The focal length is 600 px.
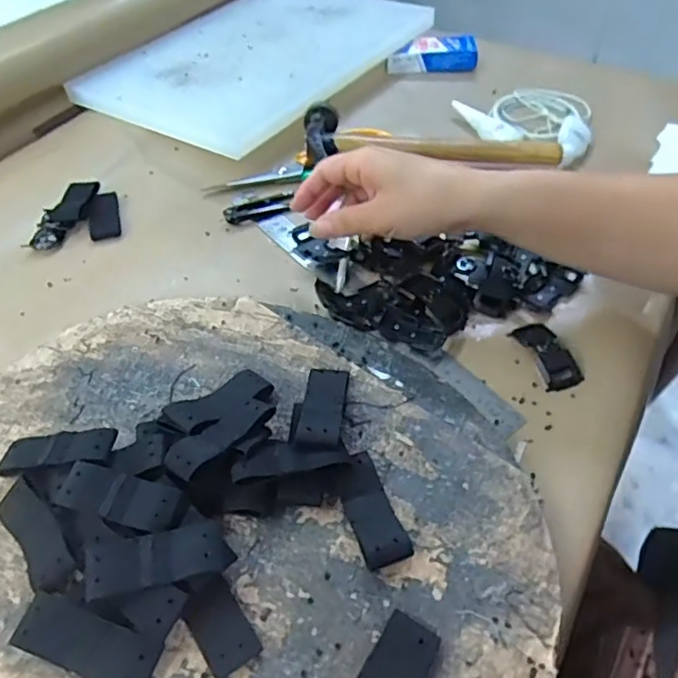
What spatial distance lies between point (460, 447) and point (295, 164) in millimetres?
334

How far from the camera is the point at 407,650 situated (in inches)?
10.84

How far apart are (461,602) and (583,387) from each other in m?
0.175

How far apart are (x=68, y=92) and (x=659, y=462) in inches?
44.32

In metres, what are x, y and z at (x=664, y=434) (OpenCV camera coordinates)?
(0.635, 0.186, 1.175)

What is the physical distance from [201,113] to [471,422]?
0.427 meters

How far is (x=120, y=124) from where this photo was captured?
0.632 metres

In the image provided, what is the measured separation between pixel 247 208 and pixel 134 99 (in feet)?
0.705

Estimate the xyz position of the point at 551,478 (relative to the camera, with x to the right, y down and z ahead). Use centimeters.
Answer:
(12.7, 8.3, 35.9)

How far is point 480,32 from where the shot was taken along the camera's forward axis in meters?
1.956

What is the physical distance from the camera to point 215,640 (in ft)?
0.921

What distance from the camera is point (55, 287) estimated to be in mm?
480

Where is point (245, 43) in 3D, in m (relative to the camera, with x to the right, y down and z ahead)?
(-0.111, -0.352, 0.710)

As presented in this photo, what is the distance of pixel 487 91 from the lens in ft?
2.256

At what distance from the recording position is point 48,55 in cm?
77.3

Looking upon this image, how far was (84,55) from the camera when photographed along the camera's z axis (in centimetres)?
79.2

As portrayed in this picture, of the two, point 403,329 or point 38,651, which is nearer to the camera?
point 38,651

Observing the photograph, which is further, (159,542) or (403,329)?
(403,329)

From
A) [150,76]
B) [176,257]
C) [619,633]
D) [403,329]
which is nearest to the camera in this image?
[619,633]

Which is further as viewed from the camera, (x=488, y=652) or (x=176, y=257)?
(x=176, y=257)

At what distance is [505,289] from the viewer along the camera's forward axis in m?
0.448

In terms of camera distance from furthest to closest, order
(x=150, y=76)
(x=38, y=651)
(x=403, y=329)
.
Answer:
(x=150, y=76) > (x=403, y=329) > (x=38, y=651)

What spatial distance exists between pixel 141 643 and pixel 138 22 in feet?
2.636
